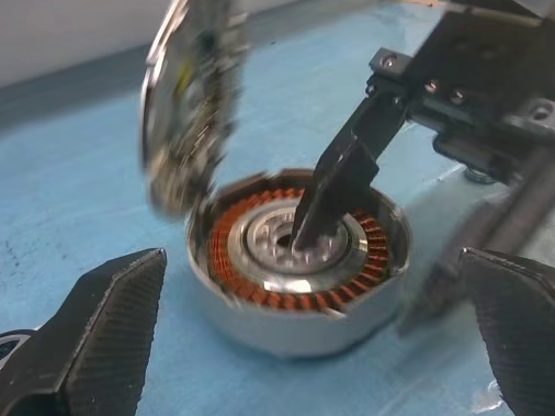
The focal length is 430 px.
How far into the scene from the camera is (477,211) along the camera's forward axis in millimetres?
144

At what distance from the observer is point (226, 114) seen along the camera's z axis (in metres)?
0.177

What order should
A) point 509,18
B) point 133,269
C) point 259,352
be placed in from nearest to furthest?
1. point 133,269
2. point 509,18
3. point 259,352

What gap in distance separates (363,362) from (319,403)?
0.024 meters

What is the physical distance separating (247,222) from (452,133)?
0.090 m

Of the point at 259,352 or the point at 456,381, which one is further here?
the point at 259,352

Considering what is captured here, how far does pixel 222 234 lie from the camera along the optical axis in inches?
7.48

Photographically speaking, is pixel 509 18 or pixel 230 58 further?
pixel 230 58

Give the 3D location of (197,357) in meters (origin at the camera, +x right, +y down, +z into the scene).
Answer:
(-0.032, 0.061, 0.175)

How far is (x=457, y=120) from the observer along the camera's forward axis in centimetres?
14.7

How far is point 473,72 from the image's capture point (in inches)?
5.47

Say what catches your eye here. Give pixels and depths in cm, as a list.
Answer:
- motor housing [285, 336]: 15.8 cm
- spoked rotor [188, 88]: 14.4 cm

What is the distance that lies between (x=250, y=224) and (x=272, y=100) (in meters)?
0.216

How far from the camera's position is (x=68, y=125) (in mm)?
389

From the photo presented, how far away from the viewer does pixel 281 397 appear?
15.7 cm

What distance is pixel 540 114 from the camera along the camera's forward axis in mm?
133

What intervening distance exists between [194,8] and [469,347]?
0.154 metres

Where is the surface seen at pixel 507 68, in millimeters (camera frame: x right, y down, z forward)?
(70, -42, 135)
